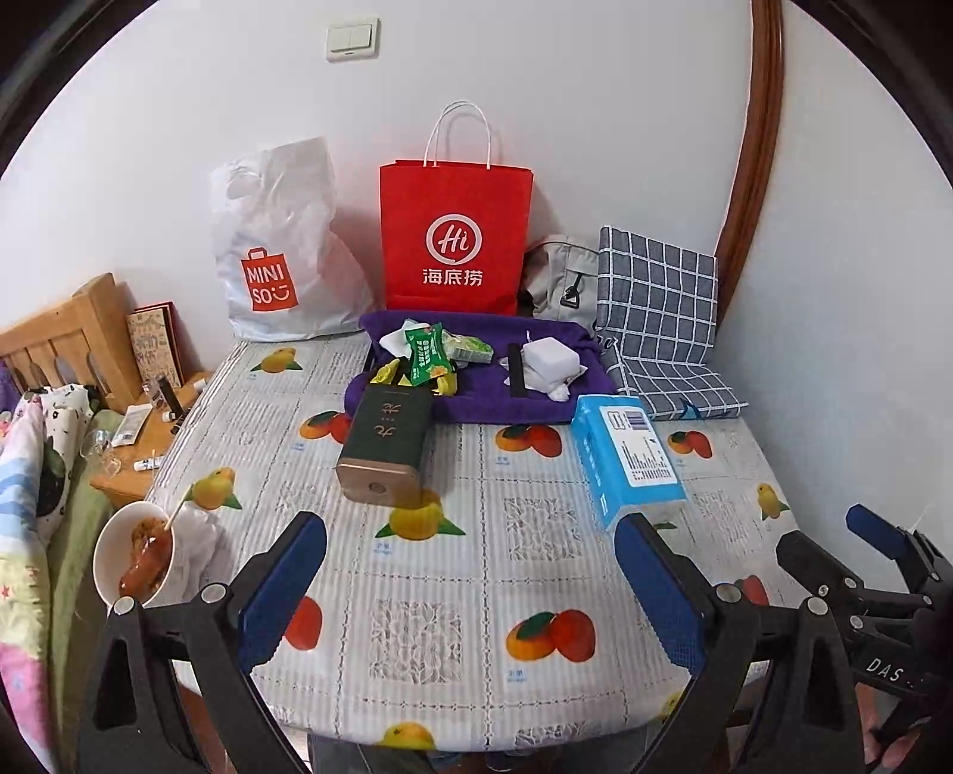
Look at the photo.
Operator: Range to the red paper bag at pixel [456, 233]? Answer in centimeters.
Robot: The depth is 50.8 cm.
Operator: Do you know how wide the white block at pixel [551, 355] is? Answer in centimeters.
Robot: The white block at pixel [551, 355]: about 5.4 cm.
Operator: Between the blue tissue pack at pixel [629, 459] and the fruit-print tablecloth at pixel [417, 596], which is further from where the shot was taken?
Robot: The blue tissue pack, it's more distant.
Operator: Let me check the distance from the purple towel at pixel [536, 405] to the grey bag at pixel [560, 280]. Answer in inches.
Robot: The distance is about 10.7 in.
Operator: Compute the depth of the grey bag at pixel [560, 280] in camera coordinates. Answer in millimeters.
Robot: Approximately 587 mm.
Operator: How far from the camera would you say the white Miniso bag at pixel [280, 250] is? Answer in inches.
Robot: I'd say 16.4 in.
